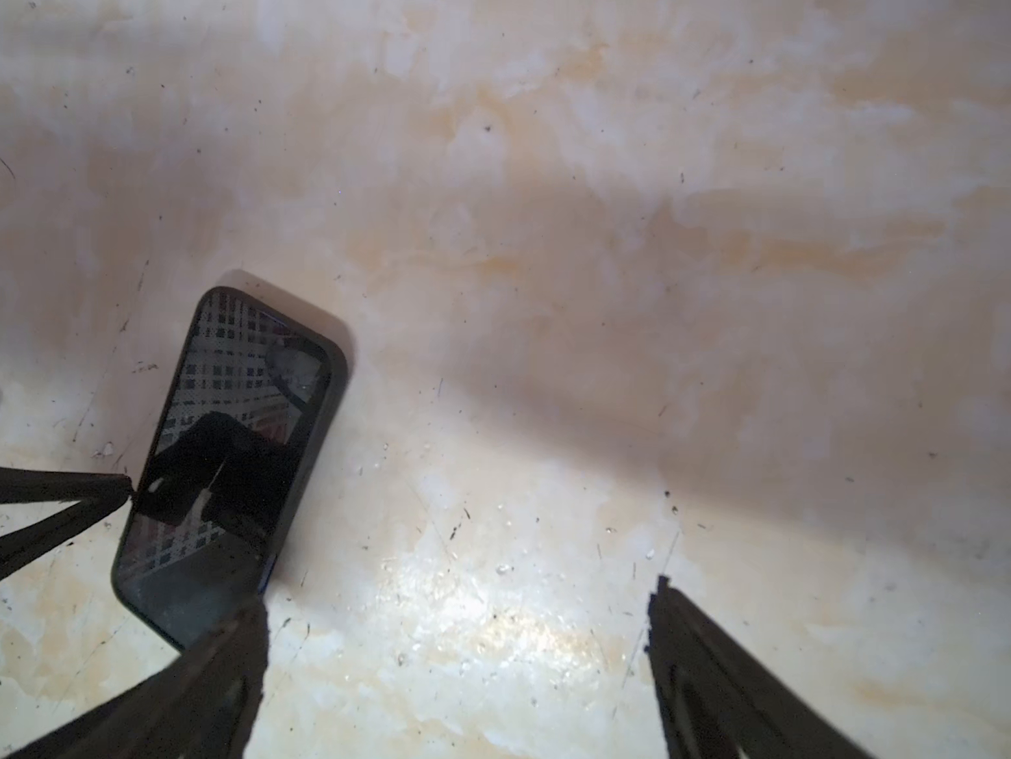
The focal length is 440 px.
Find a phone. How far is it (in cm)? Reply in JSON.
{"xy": [257, 388], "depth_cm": 18.7}
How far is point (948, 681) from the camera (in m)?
0.13
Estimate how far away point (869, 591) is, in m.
0.14
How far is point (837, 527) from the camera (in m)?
0.14
